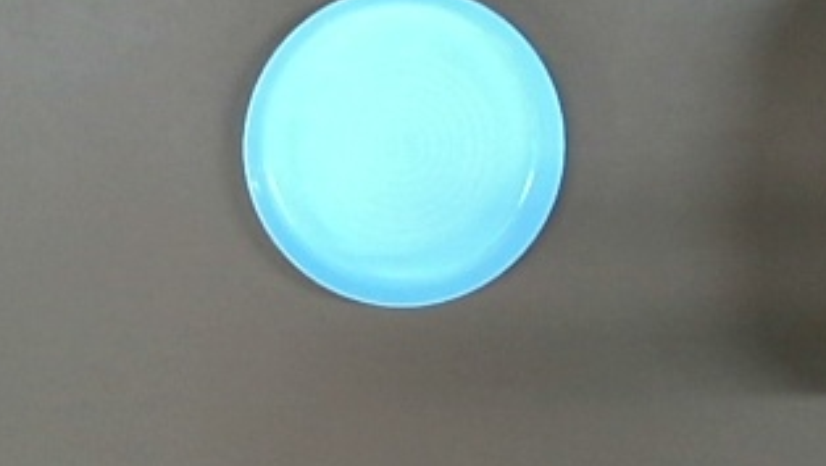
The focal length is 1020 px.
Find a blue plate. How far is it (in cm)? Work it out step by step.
Pixel: (406, 135)
Opposite edges: (291, 259), (518, 32)
Apparent span = sqrt((518 - 291)^2 + (259 - 32)^2) = 321 px
Actual span ≈ 18.5 cm
Depth = focal length * actual span / apparent span = 1020 * 18.5 / 321 = 58.8 cm
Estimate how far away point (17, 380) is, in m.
0.615
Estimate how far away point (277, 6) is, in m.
0.596
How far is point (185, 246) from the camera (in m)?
0.609
